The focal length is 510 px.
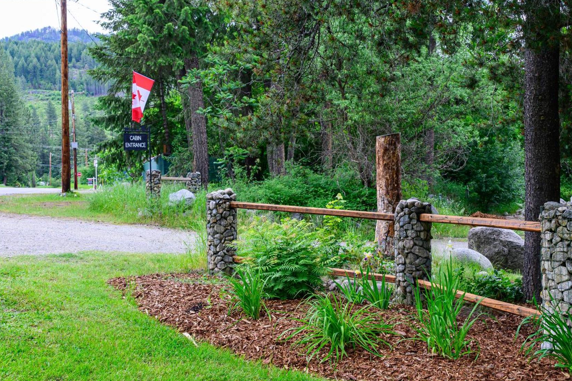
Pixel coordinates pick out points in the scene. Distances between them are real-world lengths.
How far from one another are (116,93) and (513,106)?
17026 millimetres

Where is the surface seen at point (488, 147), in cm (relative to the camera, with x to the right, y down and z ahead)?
(773, -162, 1908)

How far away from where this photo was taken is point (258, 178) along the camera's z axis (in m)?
20.1

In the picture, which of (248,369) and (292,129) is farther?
(292,129)

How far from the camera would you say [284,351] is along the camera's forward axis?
423cm

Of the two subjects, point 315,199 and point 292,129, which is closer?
point 292,129

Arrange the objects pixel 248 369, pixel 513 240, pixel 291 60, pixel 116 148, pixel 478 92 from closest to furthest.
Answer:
pixel 248 369 < pixel 291 60 < pixel 513 240 < pixel 478 92 < pixel 116 148

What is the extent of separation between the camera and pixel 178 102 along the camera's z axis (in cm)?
2475

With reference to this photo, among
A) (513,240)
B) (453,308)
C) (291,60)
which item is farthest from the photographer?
(513,240)

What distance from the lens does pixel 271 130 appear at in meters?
6.99

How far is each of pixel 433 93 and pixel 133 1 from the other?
35.5 feet

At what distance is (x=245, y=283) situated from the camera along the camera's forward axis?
510 centimetres

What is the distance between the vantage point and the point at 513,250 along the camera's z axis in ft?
28.5

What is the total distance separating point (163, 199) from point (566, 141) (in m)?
9.91

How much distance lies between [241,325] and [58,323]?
166 cm

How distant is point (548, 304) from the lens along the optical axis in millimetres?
4012

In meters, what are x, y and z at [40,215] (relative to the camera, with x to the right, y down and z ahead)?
(-6.89, 0.70, 14.45)

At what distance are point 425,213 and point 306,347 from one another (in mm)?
1902

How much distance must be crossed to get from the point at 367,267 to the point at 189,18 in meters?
13.2

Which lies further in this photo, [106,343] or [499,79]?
[499,79]

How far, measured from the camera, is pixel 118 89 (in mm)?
21191

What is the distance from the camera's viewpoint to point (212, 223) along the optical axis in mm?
6661

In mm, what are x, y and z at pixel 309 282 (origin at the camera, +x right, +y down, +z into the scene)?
(257, 1025, 5612)
